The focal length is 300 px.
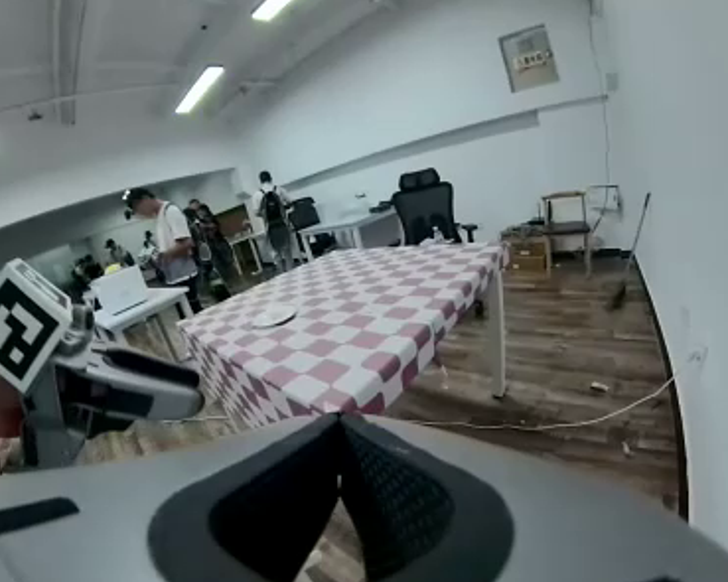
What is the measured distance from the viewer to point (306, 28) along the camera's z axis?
2675 millimetres

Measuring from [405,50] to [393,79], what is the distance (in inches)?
13.61

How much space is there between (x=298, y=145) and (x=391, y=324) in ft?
13.430

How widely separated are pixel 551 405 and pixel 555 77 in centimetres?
262.3

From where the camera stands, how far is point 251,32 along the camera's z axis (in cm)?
250.2

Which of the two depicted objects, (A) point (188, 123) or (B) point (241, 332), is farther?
(A) point (188, 123)

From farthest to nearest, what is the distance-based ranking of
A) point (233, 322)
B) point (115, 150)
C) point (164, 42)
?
1. point (115, 150)
2. point (164, 42)
3. point (233, 322)

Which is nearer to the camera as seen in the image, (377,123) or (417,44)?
(417,44)

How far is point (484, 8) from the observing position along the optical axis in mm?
2015

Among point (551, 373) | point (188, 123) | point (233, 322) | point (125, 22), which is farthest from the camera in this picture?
point (188, 123)

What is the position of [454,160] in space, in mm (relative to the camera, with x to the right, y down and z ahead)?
(986, -1378, 2967)

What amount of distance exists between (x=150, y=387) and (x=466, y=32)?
135.62 inches

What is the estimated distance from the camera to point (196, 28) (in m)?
2.258

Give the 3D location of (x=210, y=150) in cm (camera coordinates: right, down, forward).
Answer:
(-262.7, -238.8, 440.5)

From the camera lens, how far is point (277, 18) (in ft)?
7.857

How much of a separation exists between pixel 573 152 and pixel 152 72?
15.914ft

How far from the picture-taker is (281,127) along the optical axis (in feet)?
13.320

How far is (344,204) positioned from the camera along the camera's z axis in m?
3.385

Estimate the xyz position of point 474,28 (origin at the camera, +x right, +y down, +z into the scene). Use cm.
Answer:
(109.4, -244.8, 215.9)

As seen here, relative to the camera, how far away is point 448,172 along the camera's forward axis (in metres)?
3.061

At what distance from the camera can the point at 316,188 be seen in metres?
4.306

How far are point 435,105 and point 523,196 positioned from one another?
130.0 cm

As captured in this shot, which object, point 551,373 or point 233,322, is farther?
point 551,373
